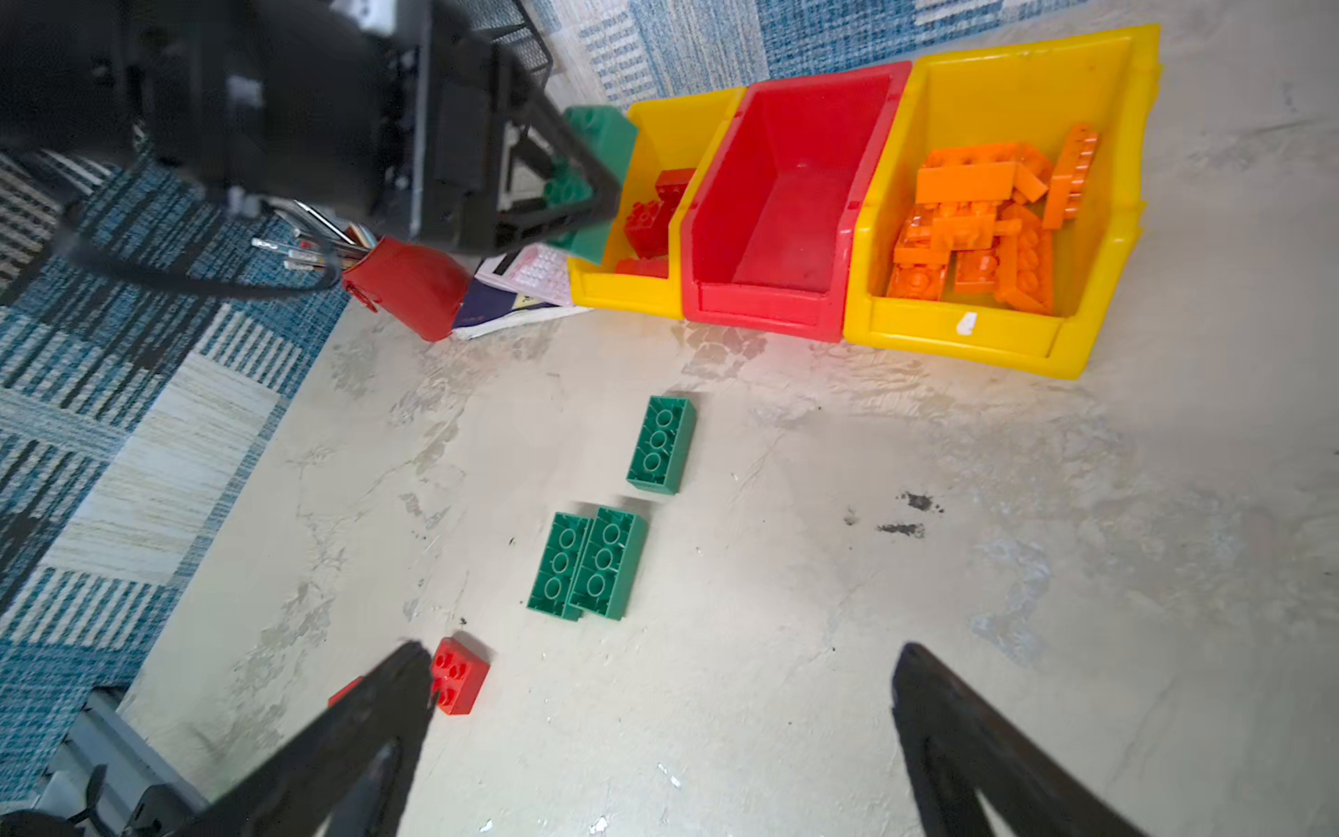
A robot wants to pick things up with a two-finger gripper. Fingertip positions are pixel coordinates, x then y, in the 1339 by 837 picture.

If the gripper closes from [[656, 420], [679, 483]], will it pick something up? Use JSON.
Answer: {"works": false, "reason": "too_narrow"}

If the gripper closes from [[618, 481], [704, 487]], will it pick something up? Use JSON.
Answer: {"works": true}

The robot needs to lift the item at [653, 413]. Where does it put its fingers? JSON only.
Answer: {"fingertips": [[633, 442], [706, 455]]}

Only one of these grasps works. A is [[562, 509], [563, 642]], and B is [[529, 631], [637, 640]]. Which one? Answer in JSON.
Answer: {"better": "A", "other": "slips"}

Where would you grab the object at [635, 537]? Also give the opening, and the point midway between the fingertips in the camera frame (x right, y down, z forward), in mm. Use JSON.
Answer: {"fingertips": [[571, 635], [603, 502]], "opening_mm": 87, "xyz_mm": [-52, 102, 334]}

